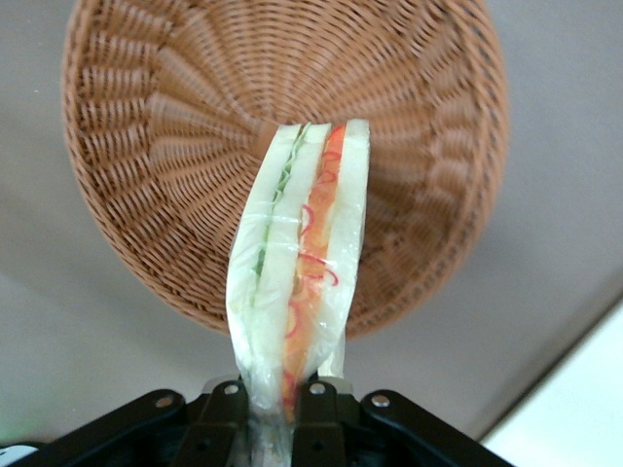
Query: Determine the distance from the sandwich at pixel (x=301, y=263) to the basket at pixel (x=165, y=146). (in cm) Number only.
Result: 21.6
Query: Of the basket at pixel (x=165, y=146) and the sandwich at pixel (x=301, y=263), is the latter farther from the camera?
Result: No
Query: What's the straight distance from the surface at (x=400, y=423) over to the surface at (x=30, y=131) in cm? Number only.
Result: 39.2
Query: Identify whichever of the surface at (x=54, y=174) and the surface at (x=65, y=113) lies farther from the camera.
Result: surface at (x=54, y=174)
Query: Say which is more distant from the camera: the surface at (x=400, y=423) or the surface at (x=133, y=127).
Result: surface at (x=133, y=127)
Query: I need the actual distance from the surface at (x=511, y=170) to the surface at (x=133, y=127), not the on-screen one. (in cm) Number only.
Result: 28.3
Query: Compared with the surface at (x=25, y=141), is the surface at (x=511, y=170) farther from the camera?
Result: No
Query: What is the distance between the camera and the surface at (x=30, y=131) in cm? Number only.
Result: 33.6
